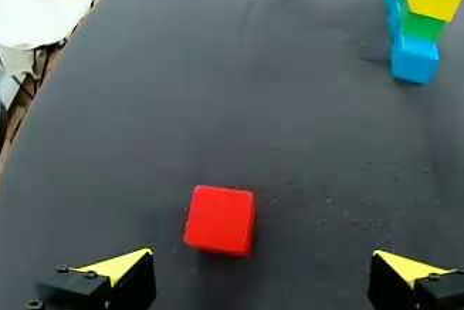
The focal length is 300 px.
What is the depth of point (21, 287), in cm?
14.7
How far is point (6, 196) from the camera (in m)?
0.180
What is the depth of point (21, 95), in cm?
116.8
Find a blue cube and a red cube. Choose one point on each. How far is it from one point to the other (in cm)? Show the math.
Blue cube: at (415, 57), depth ≈ 19.2 cm
Red cube: at (223, 214), depth ≈ 14.4 cm
Gap in the image plane ≈ 16.4 cm
Depth gap = 19.2 − 14.4 = 4.8 cm
Distance = √(gap in the image plane² + depth gap²) = √(16.4² + 4.8²) = 17.1 cm
